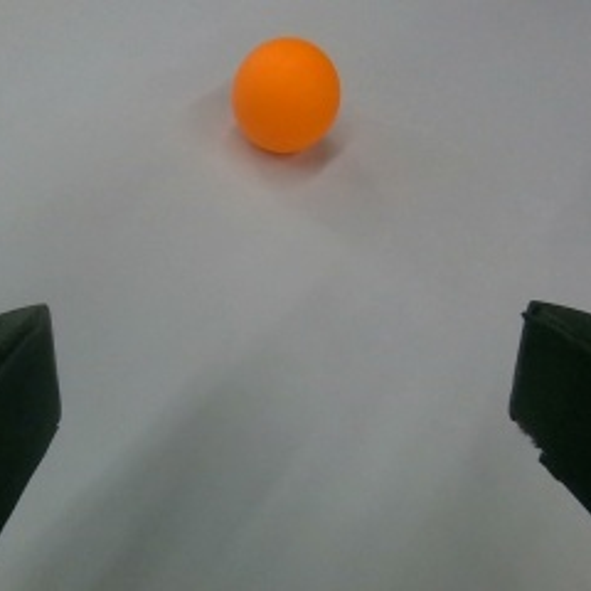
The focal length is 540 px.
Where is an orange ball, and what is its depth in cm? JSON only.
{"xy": [284, 94], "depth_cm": 18.2}
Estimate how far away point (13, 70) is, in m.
0.219
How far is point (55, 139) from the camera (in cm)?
20.0
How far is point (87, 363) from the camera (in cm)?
15.2
